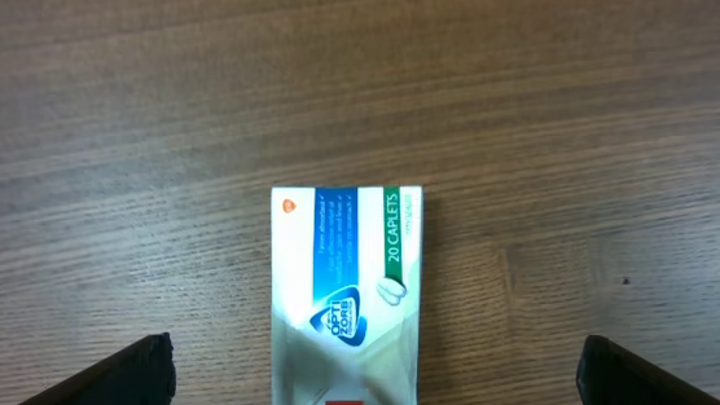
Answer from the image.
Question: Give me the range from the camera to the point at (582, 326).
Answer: around 15.7 cm

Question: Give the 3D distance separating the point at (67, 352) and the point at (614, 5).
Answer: around 26.4 cm

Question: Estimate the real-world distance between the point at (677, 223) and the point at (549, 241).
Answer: around 5.4 cm

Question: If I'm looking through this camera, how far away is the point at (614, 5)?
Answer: around 17.8 cm

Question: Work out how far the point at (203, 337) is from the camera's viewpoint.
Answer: around 16.1 cm

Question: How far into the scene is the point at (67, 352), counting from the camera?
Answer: around 16.2 cm

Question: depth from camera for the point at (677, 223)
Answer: around 16.2 cm

